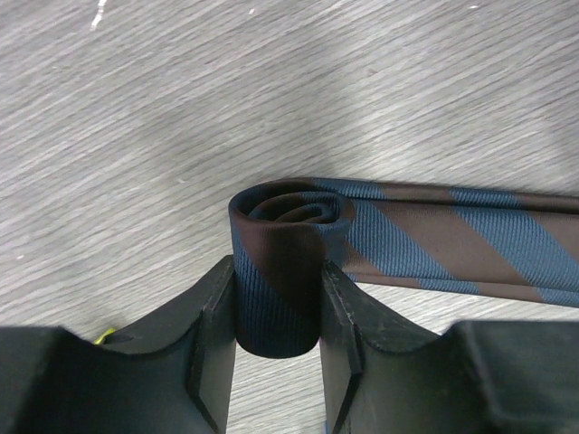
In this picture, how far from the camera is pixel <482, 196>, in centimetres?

17.2 centimetres

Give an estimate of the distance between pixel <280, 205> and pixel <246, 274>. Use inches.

1.4 inches

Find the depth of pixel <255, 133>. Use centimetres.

17.1 centimetres

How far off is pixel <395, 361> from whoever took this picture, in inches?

1.9 inches

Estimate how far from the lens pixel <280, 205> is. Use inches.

5.8 inches

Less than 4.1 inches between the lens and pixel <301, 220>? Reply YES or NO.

NO

